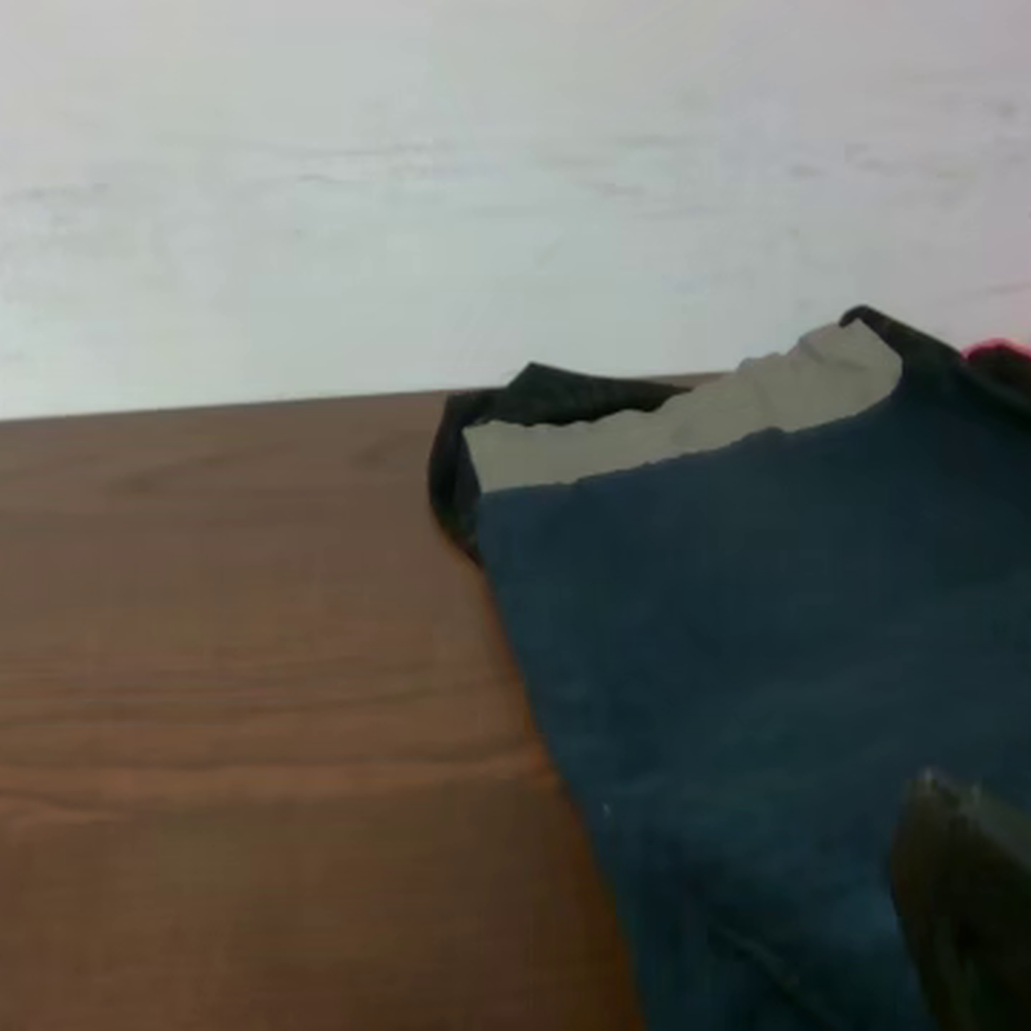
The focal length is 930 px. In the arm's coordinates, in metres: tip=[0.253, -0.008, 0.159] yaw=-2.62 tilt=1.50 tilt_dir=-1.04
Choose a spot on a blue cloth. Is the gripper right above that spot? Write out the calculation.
Blue cloth: pixel (957, 585)
Where the gripper would land: below the image
Error right in the image: about 0.199 m
Error up in the image: about 0.242 m
Image right, in the arm's axes = (cos(yaw), sin(yaw)) = (cos(-2.62), sin(-2.62)) = (-0.867, -0.498)
Image up, in the arm's axes = (-sin(yaw), cos(yaw)) = (0.498, -0.867)
Move = error right * image right + error up * image up = 0.199 * (-0.867, -0.498) + 0.242 * (0.498, -0.867) = (-0.052, -0.309) m
New position = tip + move = (0.253, -0.008) + (-0.052, -0.309) = (0.201, -0.317) m
Length of the move = sqrt((-0.052)^2 + (-0.309)^2) = 0.313 m
Lined up (within 0.02 m)? 0.313 >= 0.02, so no
